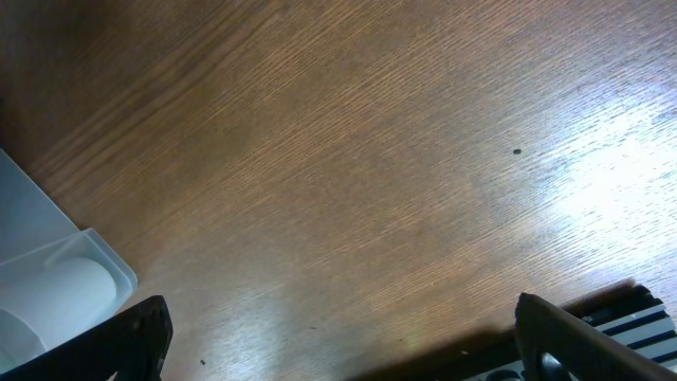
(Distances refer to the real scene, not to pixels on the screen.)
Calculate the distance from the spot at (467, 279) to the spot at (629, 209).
12.6 cm
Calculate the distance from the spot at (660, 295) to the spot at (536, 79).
19.7 cm
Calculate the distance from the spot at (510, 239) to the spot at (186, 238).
27.4 cm
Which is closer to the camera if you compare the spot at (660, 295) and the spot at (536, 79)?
the spot at (536, 79)
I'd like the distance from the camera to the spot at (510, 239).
26.7 cm
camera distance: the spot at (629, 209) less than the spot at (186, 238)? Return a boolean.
true
